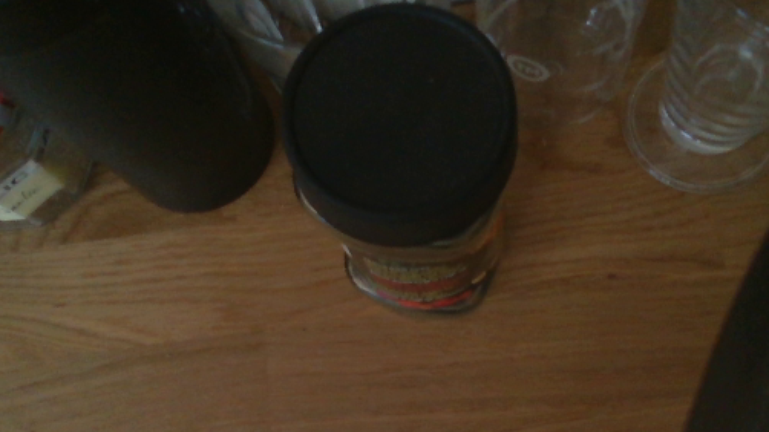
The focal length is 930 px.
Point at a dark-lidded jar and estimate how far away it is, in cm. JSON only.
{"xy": [400, 129], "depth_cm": 25.3}
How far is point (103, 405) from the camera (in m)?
0.403
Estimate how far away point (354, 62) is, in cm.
25.9
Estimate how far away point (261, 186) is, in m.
0.424
